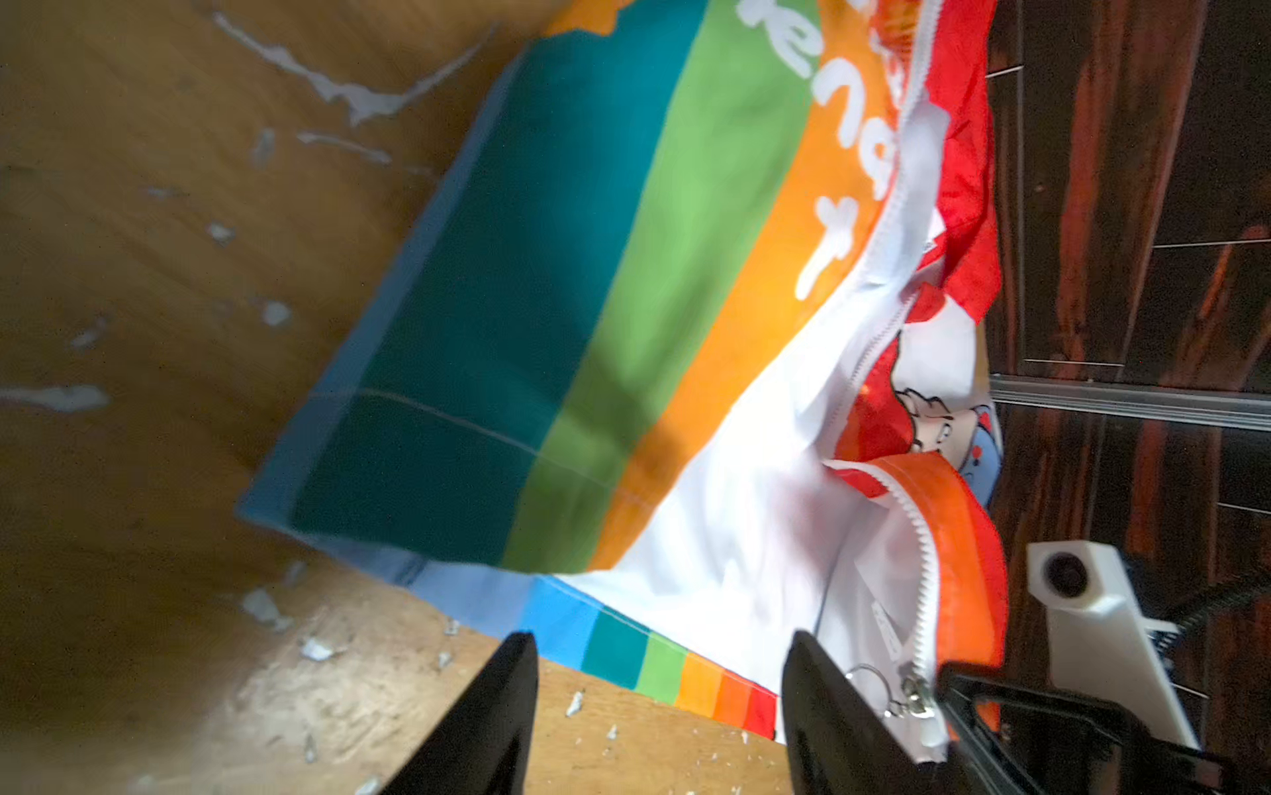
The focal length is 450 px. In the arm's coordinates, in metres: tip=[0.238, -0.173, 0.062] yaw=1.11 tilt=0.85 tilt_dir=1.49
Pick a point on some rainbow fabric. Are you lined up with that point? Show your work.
Rainbow fabric: pixel (633, 244)
Going straight down, the gripper lands at: (514, 567)
Gap right in the picture ~ 0.016 m
Gap up in the picture ~ 0.083 m
Picture right, in the arm's axes = (cos(yaw), sin(yaw)) = (cos(1.11), sin(1.11)) = (0.445, 0.896)
Picture up, in the arm's axes = (-sin(yaw), cos(yaw)) = (-0.896, 0.445)
Move = gap right * picture right + gap up * picture up = 0.016 * (0.445, 0.896) + 0.083 * (-0.896, 0.445) = (-0.067, 0.051) m
Goal = tip + move = (0.238, -0.173) + (-0.067, 0.051) = (0.171, -0.122) m
Distance to move = sqrt((-0.067)**2 + 0.051**2) = 0.084 m
Lined up (within 0.02 m)? 0.084 >= 0.02, so no
